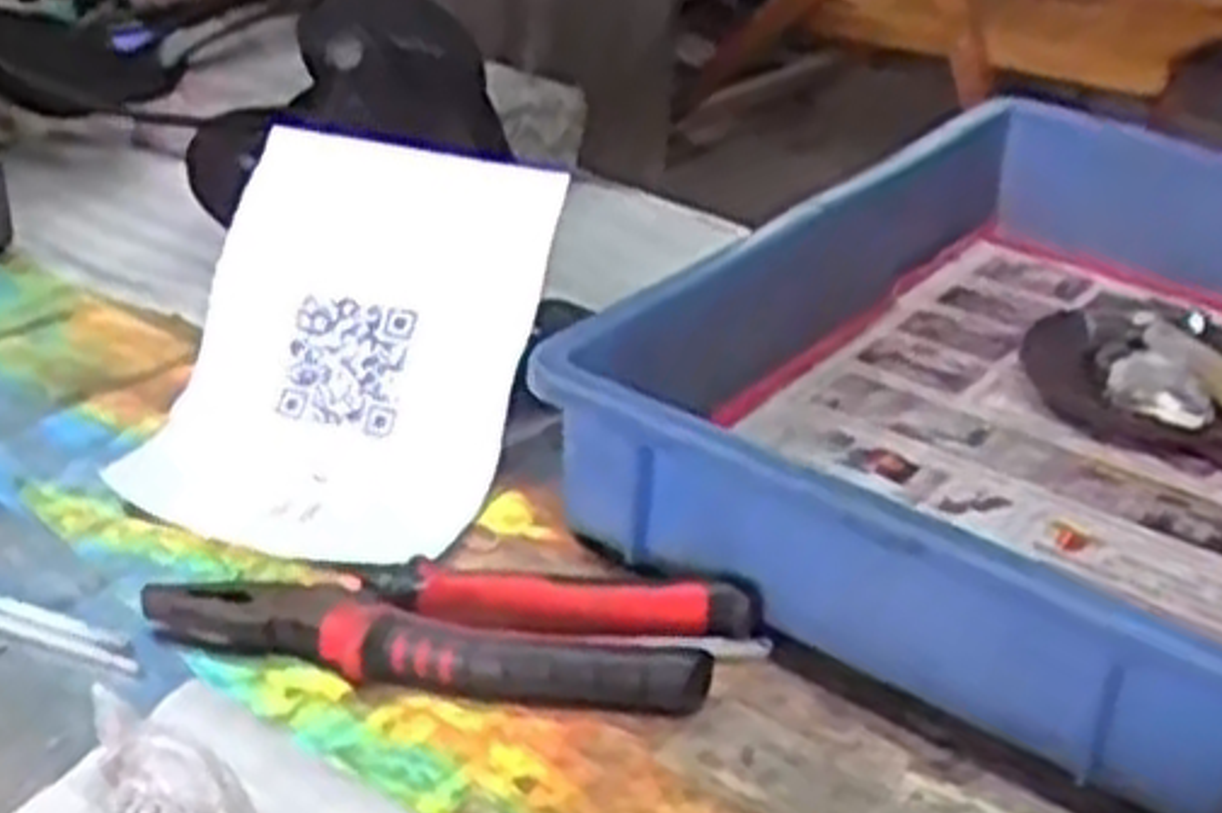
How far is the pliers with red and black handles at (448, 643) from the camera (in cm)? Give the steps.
Edge pixels: (142, 612), (746, 635)
Physical size ~ 21.9 cm
Size in the image = sqrt((746 - 142)**2 + (635 - 612)**2) = 604 px
Focal length ~ 1610 px
Distance = focal length * physical size / size in the image = 1610 * 21.9 / 604 = 58.4 cm
